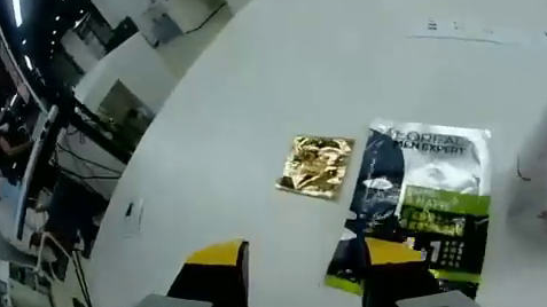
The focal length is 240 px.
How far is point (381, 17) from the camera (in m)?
0.343
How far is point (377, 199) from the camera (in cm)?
19.1
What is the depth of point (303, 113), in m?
0.282
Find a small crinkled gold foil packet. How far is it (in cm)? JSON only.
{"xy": [319, 166], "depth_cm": 23.4}
